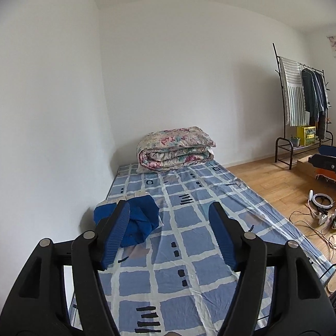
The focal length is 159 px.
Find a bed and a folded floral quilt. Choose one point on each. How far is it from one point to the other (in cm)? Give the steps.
Bed: at (193, 258), depth ≈ 57.9 cm
Folded floral quilt: at (175, 150), depth ≈ 147.1 cm
Offset in the image plane ≈ 52.7 cm
Depth offset = 147.1 - 57.9 = 89.2 cm
Distance = sqrt(offset in the image plane^2 + depth offset^2) = sqrt(52.7^2 + 89.2^2) = 103.6 cm
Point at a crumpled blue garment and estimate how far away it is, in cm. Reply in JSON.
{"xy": [141, 222], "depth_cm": 71.4}
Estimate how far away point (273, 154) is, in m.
2.266
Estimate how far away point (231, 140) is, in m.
2.070
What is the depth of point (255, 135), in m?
2.115
